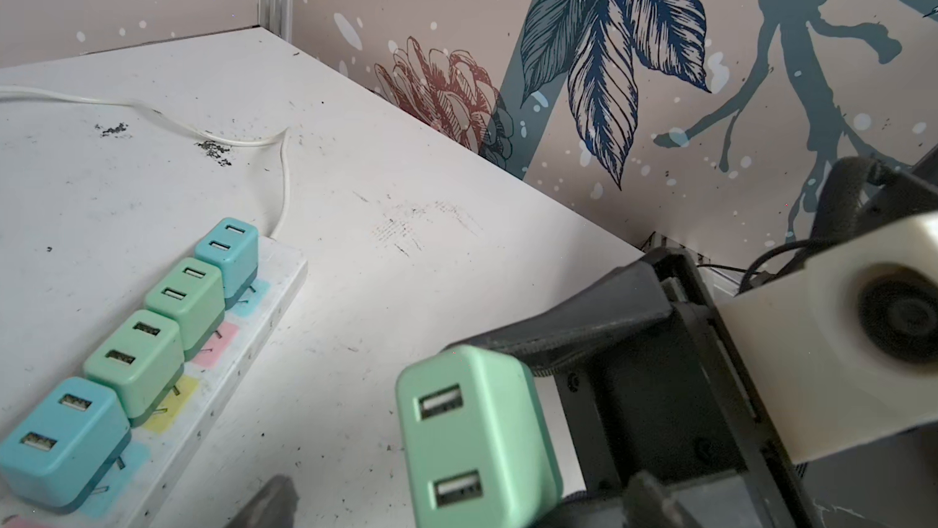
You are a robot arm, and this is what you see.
From the viewpoint of someone facing the lens, which side is the white power strip @ (251, 354) on when compared to the plug @ (478, 445), right or left? Format: JSON
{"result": "right"}
If image x increased to the left instead, would the x of the plug @ (478, 445) minus the x of the white power strip @ (251, 354) be negative or positive? Format: JSON
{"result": "negative"}
If a depth cutoff kept only the closer of the plug @ (478, 445) and the white power strip @ (251, 354), would the plug @ (478, 445) be kept? Format: JSON
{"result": "yes"}
